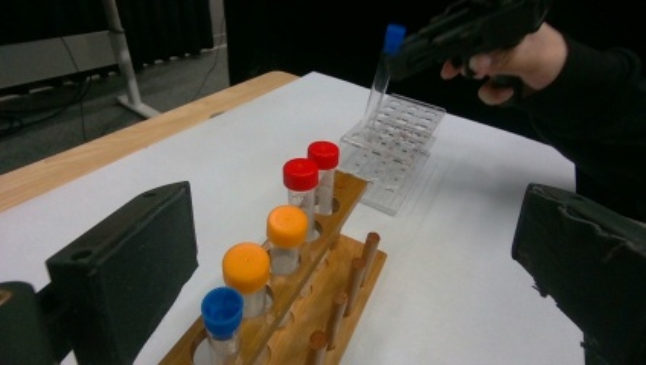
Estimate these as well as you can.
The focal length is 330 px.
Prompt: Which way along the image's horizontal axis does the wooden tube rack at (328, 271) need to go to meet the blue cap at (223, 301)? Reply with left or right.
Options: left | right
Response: left

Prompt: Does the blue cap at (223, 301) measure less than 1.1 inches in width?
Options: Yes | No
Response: Yes

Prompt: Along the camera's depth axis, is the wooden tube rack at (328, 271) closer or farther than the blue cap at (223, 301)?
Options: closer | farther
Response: farther

